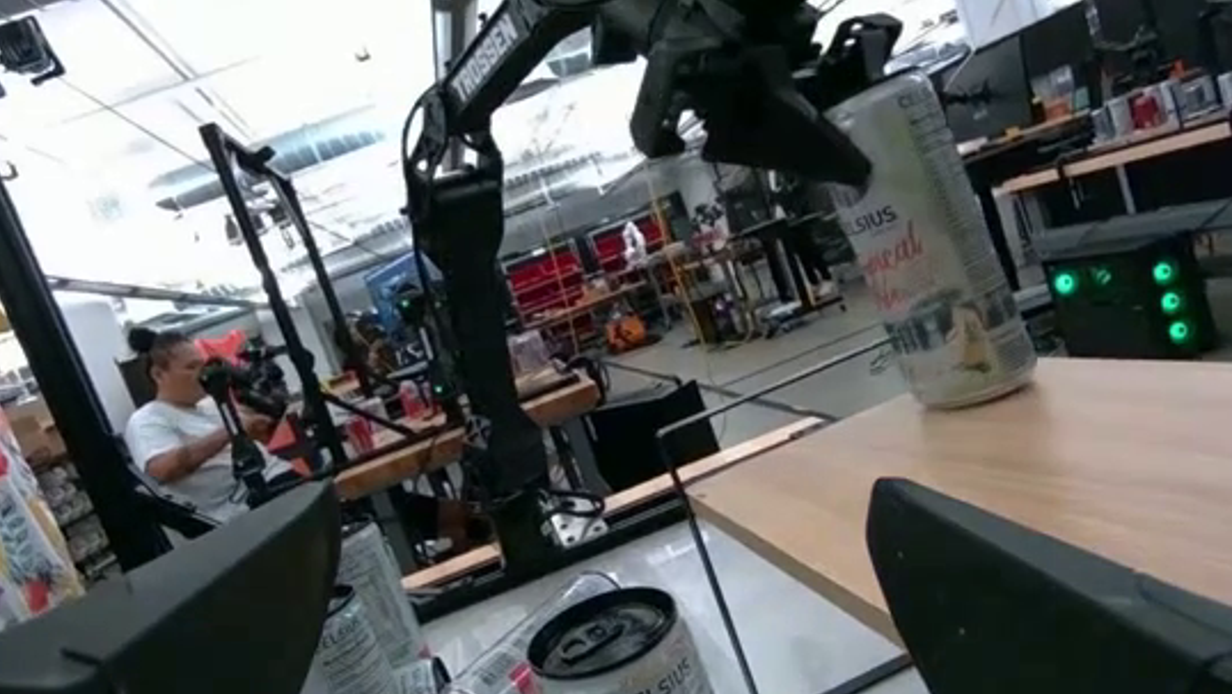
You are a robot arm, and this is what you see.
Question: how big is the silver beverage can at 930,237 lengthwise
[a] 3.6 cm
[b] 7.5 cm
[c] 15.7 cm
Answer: [c] 15.7 cm

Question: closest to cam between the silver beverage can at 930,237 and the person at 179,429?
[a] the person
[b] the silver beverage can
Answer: [b] the silver beverage can

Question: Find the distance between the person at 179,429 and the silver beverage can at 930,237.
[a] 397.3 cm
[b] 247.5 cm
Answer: [b] 247.5 cm

